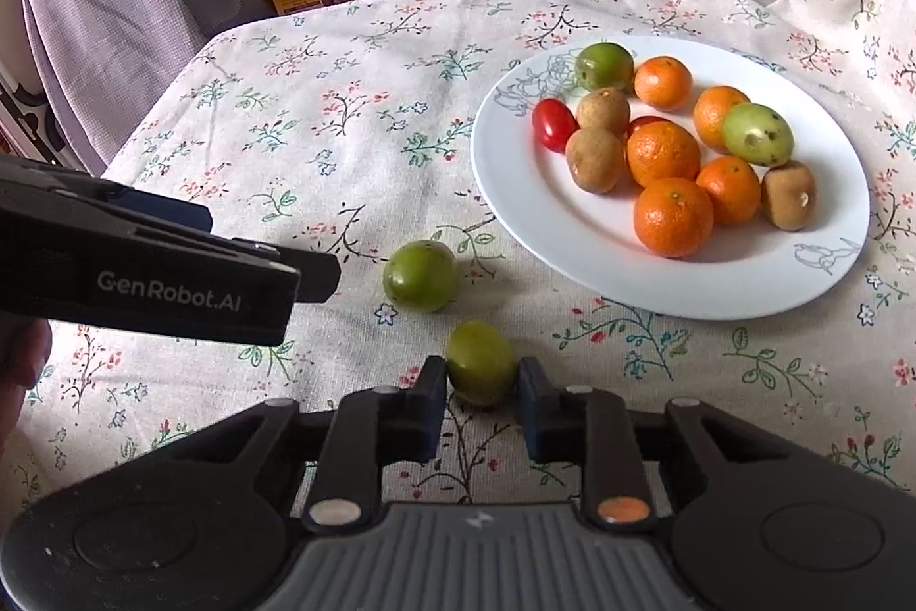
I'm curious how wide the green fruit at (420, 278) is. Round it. Approximately 0.03 metres.
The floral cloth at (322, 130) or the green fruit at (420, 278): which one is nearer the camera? The green fruit.
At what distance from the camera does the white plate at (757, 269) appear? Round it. Approximately 0.17 metres.
